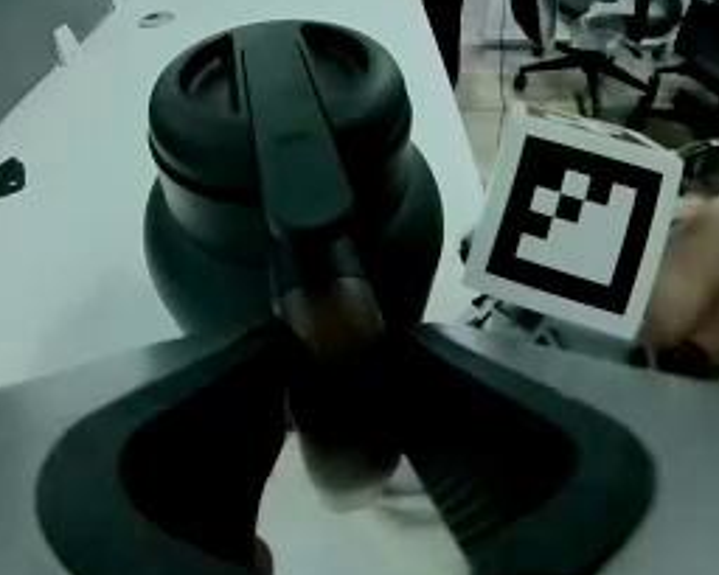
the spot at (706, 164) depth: 1.485 m
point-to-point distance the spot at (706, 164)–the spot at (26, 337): 2.141 m
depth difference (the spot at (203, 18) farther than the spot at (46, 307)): 0.269 m
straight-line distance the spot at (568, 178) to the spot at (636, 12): 1.787 m
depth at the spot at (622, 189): 0.140 m
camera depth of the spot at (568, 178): 0.145 m
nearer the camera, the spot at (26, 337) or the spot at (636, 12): The spot at (26, 337)
